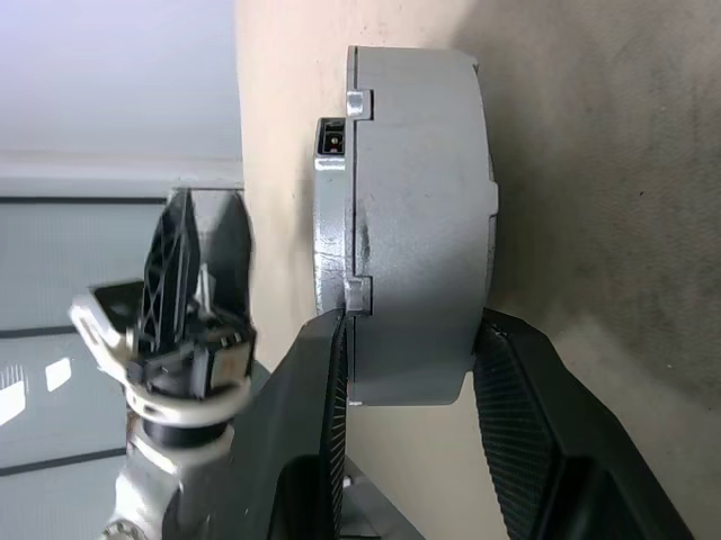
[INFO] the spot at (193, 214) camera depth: 7.0 inches
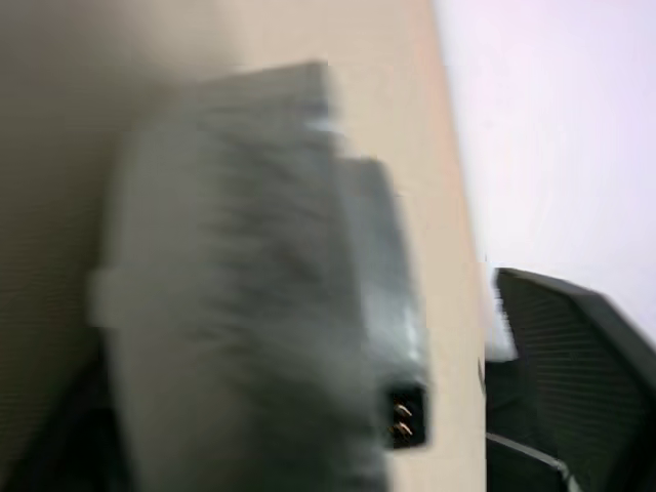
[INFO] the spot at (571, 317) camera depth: 2.8 inches
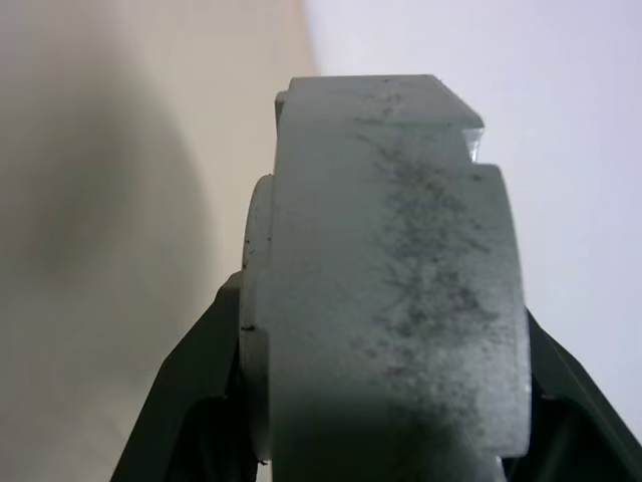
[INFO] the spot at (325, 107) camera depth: 2.8 inches
